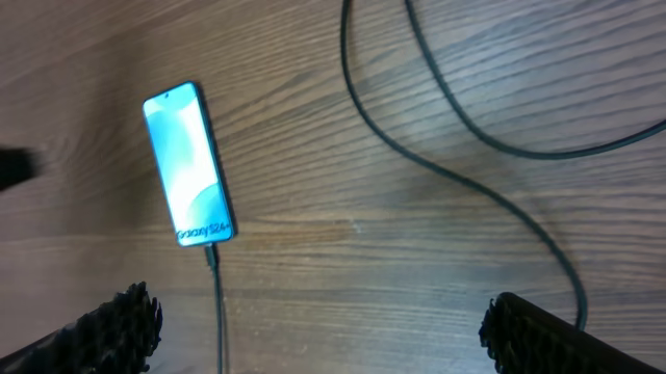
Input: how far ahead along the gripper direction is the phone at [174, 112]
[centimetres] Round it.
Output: 26 cm in the pointing direction.
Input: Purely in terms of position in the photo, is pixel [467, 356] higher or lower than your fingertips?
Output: In the photo, pixel [467, 356] appears lower than the fingertips.
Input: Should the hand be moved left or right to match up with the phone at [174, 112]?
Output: I'd say left.
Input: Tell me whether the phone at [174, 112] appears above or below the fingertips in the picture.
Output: The phone at [174, 112] appears above the fingertips in the picture.
